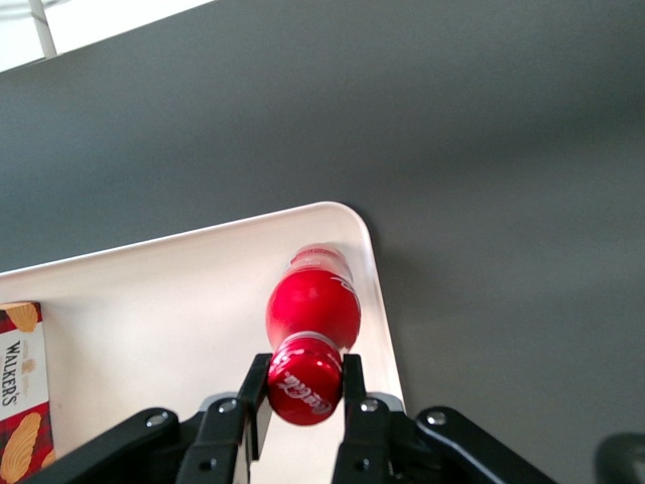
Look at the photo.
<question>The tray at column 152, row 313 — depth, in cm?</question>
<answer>33.9</answer>
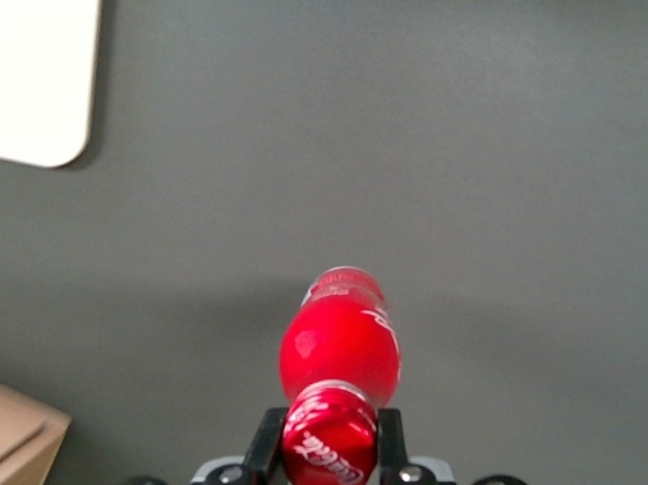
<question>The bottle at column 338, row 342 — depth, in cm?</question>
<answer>17.0</answer>
